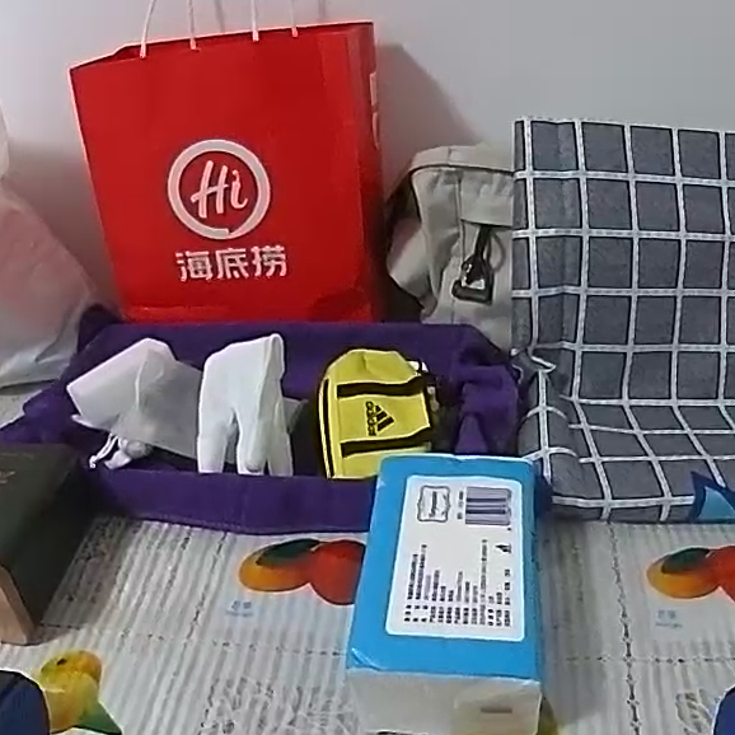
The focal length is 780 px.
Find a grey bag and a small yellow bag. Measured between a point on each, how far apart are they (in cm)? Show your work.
Grey bag: at (458, 239), depth ≈ 61.9 cm
Small yellow bag: at (369, 411), depth ≈ 52.5 cm
Gap across the image ≈ 16.2 cm
Depth gap = 61.9 - 52.5 = 9.4 cm
Total distance = √(gap across the image² + depth gap²) = √(16.2² + 9.4²) = 18.7 cm
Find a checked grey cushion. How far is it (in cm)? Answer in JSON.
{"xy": [680, 315], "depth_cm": 55.6}
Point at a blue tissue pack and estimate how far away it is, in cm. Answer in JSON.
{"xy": [452, 589], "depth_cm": 37.4}
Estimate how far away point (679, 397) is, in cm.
57.3
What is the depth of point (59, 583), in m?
0.47
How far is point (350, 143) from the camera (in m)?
0.56
